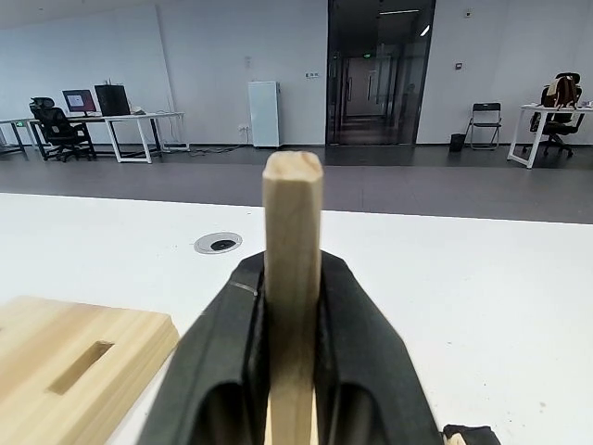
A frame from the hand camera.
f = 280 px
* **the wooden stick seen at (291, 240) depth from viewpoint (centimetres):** 6.3
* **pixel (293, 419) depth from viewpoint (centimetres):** 8.0
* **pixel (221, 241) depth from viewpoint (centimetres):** 31.1
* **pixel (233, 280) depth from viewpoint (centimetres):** 7.1
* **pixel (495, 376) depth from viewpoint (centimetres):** 16.2
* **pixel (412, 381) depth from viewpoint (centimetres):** 5.3
